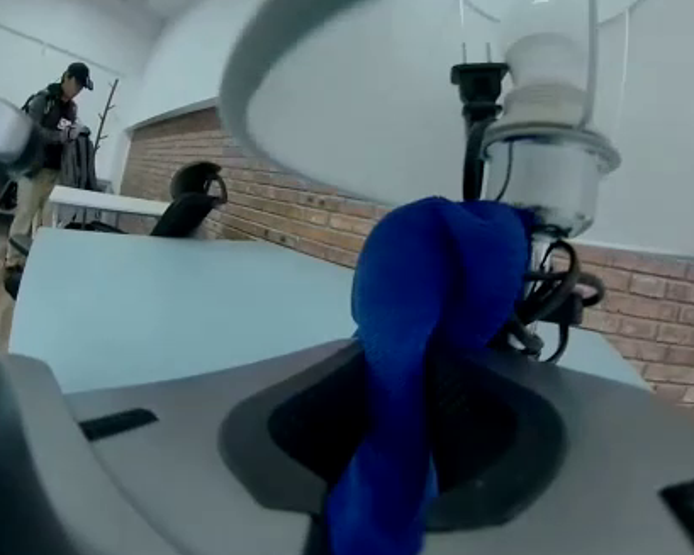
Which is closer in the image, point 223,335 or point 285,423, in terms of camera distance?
point 285,423

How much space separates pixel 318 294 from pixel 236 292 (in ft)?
0.58

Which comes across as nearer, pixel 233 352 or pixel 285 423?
pixel 285 423

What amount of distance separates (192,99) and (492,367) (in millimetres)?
2044

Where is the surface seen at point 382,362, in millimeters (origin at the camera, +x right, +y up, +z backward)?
(14, -34, -103)

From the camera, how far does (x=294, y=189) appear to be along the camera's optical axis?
1.03m

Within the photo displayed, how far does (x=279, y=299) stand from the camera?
519mm

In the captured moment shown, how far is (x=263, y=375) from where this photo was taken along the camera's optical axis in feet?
0.27

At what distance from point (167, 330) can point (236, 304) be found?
0.14 m

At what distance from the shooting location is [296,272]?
2.429 ft

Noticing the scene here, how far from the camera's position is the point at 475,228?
9.2cm

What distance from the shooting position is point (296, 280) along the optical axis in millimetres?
658

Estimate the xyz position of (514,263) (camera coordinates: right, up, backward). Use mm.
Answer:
(66, 3, -89)

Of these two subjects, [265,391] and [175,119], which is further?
[175,119]

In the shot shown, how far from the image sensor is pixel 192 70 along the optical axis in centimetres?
140.1

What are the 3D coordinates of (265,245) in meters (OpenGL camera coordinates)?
(-0.325, 0.120, -1.016)

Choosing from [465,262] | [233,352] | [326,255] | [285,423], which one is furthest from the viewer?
[326,255]

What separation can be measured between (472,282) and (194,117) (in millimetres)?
2250

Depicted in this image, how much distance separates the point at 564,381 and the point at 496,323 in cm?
3.8

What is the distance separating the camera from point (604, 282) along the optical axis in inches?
19.02

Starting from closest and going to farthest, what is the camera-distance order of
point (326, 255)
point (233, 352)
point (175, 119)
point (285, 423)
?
point (285, 423), point (233, 352), point (326, 255), point (175, 119)

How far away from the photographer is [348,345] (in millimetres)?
106

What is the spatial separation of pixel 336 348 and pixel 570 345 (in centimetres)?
60.5
